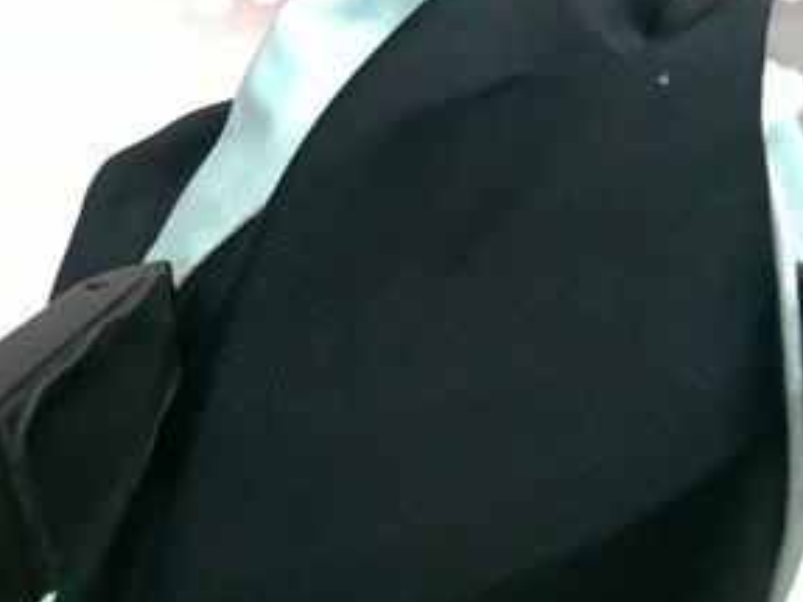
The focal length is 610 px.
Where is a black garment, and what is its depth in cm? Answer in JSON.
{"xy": [471, 429], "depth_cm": 8.5}
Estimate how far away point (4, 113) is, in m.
0.17
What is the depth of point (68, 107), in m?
0.17
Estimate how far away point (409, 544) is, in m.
0.08
